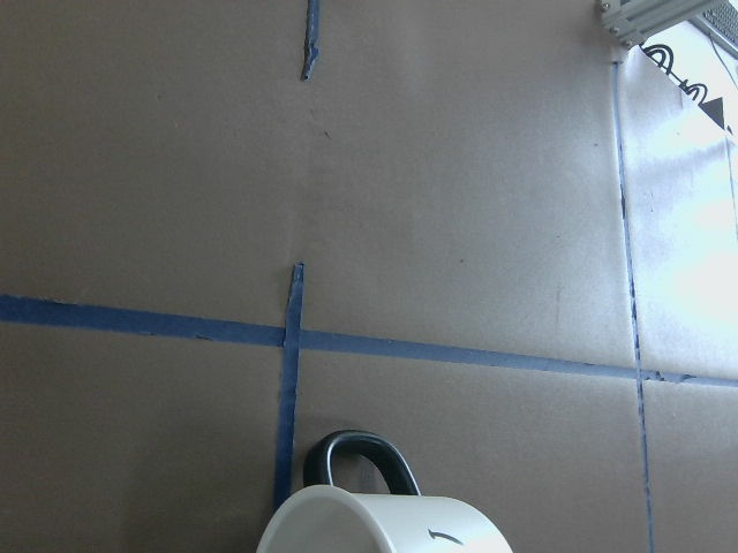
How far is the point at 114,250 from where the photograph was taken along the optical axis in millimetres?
223

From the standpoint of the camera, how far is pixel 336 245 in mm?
300

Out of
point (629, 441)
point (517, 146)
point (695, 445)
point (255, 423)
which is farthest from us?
point (695, 445)

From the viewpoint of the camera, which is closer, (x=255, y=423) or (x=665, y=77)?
(x=255, y=423)

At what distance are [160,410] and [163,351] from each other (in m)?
0.03

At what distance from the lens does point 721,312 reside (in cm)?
70.2

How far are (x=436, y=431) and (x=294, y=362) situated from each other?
11.1 centimetres

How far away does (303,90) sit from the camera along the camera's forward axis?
0.988 ft

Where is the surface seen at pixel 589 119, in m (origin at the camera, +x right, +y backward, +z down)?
(0.219, -0.530, -0.158)

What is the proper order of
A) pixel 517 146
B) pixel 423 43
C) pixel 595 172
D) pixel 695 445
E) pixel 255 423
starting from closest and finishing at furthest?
pixel 255 423, pixel 423 43, pixel 517 146, pixel 595 172, pixel 695 445

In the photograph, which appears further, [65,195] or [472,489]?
[472,489]

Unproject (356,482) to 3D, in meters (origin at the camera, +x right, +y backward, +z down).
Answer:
(-0.006, -0.285, 0.108)

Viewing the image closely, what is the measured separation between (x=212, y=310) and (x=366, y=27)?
21.1 cm

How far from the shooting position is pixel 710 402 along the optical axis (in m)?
0.63

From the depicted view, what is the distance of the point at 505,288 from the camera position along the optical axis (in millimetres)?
398

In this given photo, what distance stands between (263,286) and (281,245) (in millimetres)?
24

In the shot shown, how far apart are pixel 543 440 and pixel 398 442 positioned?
0.15 meters

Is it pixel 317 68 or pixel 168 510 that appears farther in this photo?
pixel 317 68

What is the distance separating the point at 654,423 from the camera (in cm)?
52.7

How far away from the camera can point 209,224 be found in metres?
0.25

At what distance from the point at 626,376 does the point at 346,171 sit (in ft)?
1.16

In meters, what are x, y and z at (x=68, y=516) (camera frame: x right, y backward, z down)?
(-0.111, -0.198, 0.088)

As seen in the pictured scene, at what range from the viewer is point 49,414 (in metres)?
0.20
